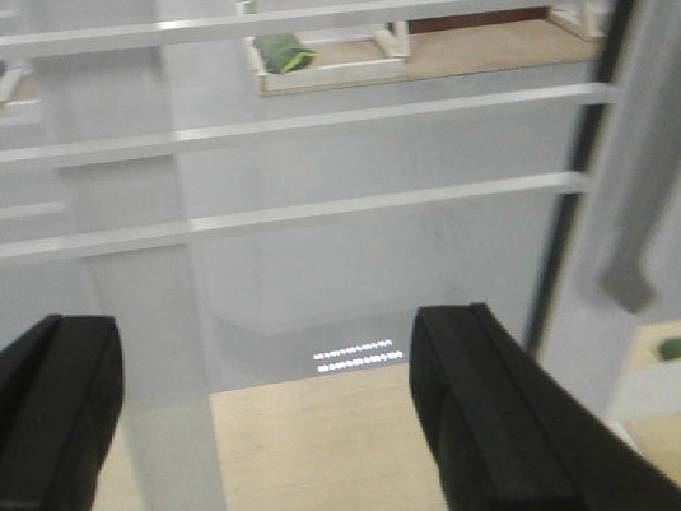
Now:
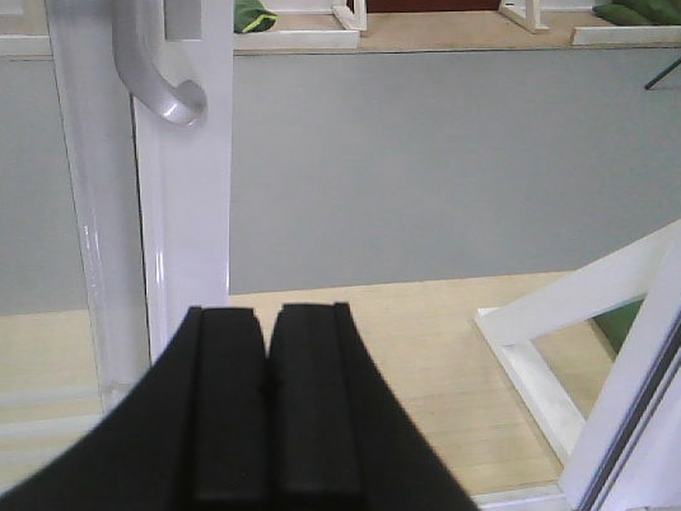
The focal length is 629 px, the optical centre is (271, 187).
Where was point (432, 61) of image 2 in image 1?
[482, 84]
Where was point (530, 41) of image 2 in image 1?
[585, 51]
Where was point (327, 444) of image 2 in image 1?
on the gripper
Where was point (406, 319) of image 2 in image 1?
hidden
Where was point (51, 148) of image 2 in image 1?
hidden
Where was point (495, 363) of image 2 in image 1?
hidden
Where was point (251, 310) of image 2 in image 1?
on the gripper
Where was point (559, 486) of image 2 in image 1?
out of view
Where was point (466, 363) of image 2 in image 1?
hidden
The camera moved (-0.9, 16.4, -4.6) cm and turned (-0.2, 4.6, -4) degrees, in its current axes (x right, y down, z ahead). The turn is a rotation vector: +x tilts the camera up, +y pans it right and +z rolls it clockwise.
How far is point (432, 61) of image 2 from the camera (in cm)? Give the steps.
In image 1: (482, 84)
Lens distortion: small
Without the rotation = (482, 84) rotated by (0.2, -4.6, 4) degrees = (434, 97)
Parallax in y = 97 - 61 = 36 px
Pixels from centre = 97 - 187 = -90 px
Depth = (focal length * move down - pixels from centre * move ahead) / parallax = (629 * 16.4 - (-90) * (-4.6)) / 36 = (10315.6 - 414) / 36 = 9901.6 / 36 = 275.0 cm
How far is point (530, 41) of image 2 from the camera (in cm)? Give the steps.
In image 1: (585, 51)
Lens distortion: small
Without the rotation = (585, 51) rotated by (0.2, -4.6, 4) degrees = (533, 73)
Parallax in y = 73 - 41 = 32 px
Pixels from centre = 73 - 187 = -114 px
Depth = (focal length * move down - pixels from centre * move ahead) / parallax = (629 * 16.4 - (-114) * (-4.6)) / 32 = (10315.6 - 524.4) / 32 = 9791.2 / 32 = 306.0 cm
